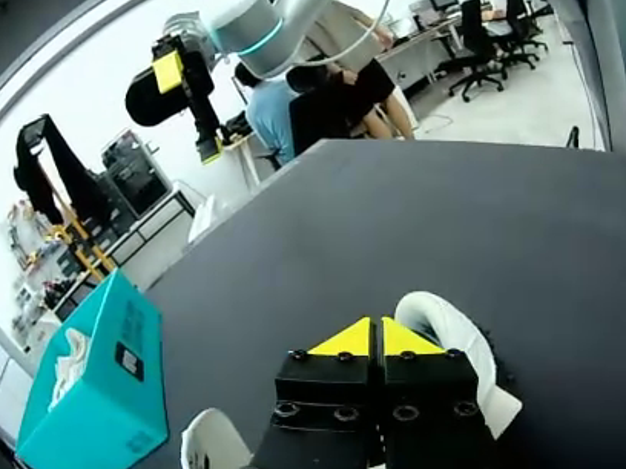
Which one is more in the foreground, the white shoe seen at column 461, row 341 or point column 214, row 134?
the white shoe seen at column 461, row 341
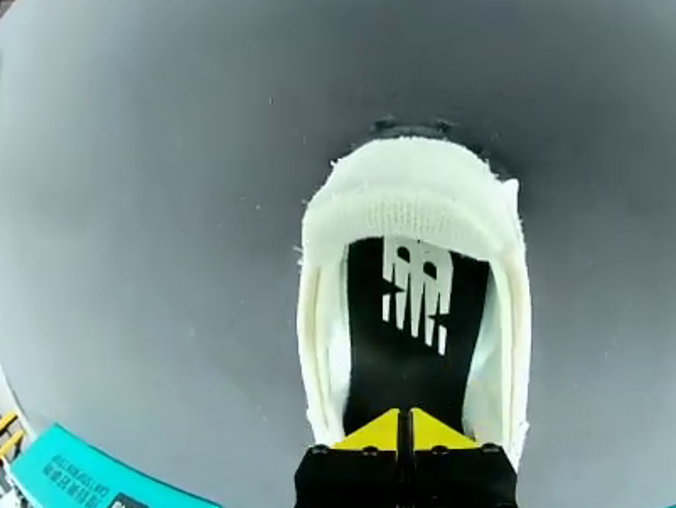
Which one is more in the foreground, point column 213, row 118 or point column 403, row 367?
point column 403, row 367
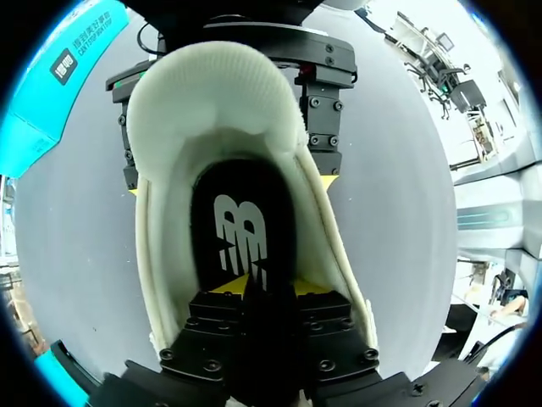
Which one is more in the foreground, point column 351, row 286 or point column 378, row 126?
point column 351, row 286
